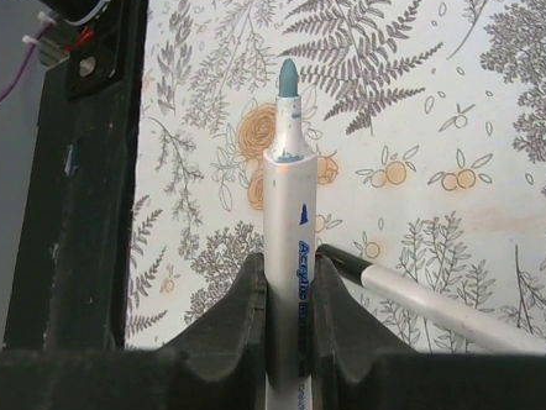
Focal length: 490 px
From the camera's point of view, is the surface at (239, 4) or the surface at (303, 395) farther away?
the surface at (239, 4)
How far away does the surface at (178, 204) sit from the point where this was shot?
13.2 in
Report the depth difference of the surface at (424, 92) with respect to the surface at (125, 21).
-7.2 in
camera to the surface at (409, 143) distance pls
10.0 in
